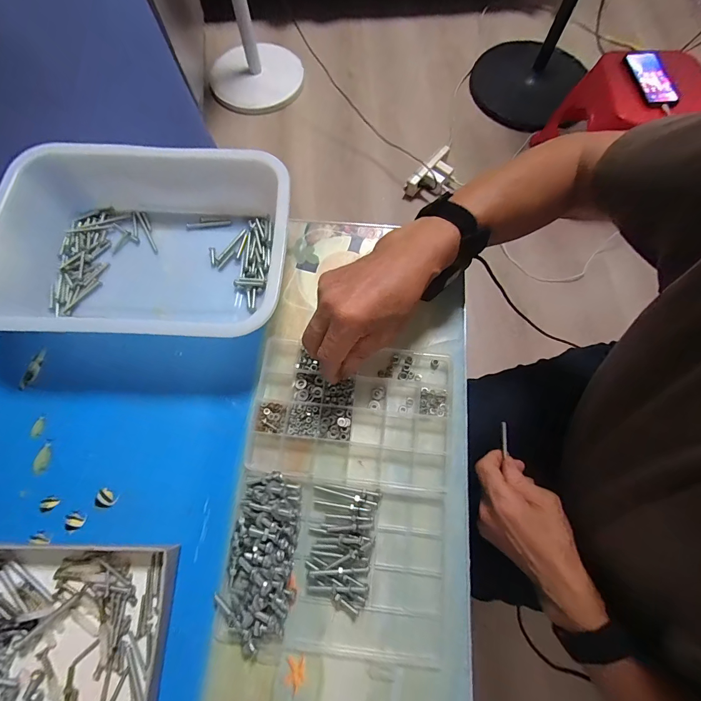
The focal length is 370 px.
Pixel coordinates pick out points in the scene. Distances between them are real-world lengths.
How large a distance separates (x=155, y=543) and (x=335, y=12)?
1713 millimetres

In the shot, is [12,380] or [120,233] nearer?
[12,380]

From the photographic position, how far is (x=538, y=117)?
108.9cm

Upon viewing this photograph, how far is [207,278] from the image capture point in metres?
0.414

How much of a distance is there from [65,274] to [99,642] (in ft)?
1.157

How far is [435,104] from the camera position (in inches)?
44.90

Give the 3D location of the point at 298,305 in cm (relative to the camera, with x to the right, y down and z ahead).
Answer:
(-5.8, -4.9, 40.6)

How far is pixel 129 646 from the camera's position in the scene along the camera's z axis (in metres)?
0.294

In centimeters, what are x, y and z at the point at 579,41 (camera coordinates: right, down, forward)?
(80.4, -108.5, 128.8)

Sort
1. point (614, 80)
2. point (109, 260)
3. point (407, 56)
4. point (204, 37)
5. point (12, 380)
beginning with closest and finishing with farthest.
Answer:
1. point (12, 380)
2. point (109, 260)
3. point (614, 80)
4. point (407, 56)
5. point (204, 37)

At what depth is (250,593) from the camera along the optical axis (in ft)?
0.990

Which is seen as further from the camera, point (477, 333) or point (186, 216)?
point (477, 333)

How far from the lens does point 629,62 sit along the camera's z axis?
85.2cm

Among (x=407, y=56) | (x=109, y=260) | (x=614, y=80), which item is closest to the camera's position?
(x=109, y=260)

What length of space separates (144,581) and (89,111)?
737mm

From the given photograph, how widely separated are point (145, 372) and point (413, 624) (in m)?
0.344

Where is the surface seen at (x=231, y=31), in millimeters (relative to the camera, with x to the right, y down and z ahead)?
(-413, -1107, 1273)

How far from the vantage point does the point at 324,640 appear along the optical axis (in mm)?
301

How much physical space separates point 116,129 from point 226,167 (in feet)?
1.504

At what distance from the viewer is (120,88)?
2.196 feet

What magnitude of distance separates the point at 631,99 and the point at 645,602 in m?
1.018

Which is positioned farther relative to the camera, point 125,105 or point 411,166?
point 411,166

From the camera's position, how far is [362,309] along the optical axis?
11.27 inches
